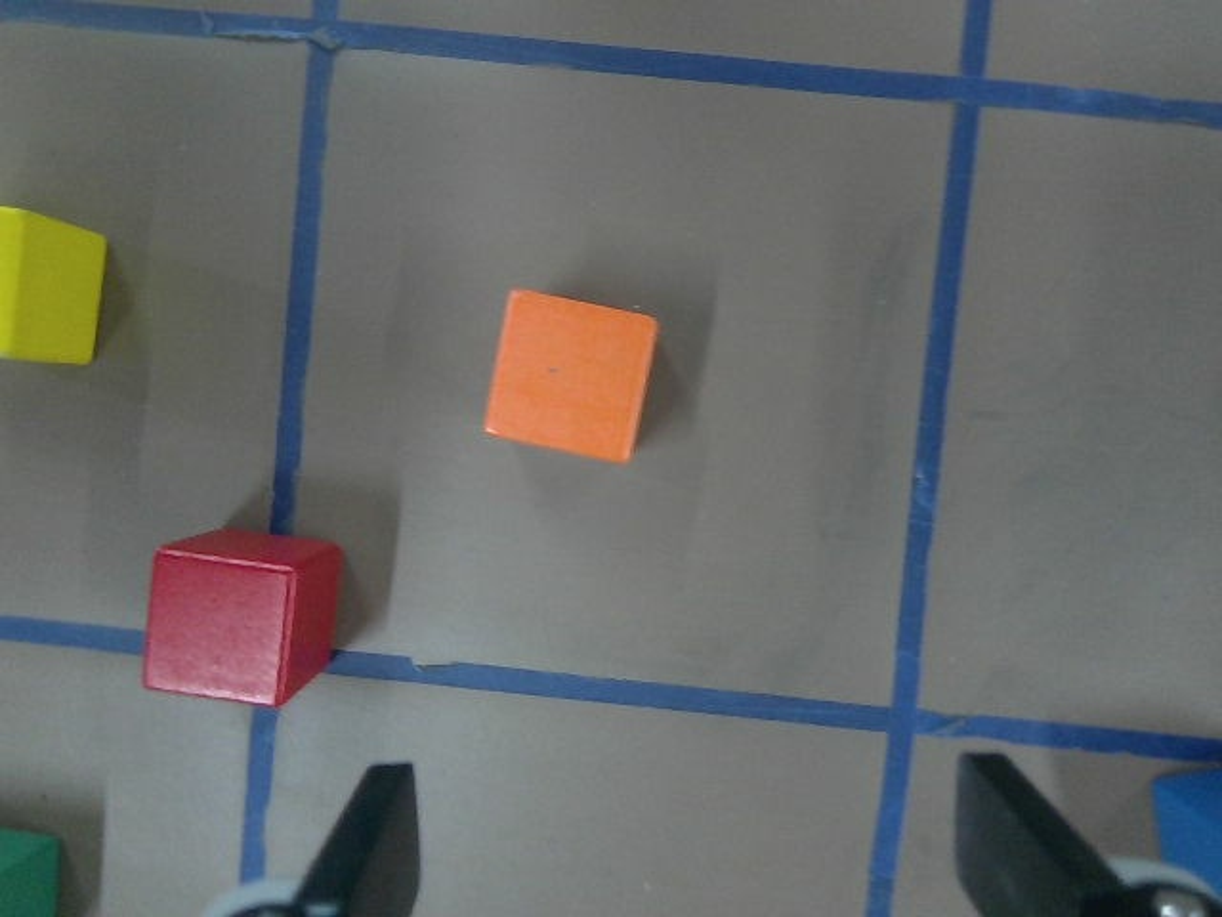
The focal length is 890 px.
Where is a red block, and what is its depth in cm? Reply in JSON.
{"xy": [243, 602], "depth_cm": 29.7}
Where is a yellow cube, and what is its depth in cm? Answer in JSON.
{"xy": [52, 262], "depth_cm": 30.9}
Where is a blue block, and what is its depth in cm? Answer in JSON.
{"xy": [1186, 797], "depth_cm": 32.6}
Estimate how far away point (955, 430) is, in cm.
33.8
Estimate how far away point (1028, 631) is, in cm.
34.1
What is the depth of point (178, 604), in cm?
29.7
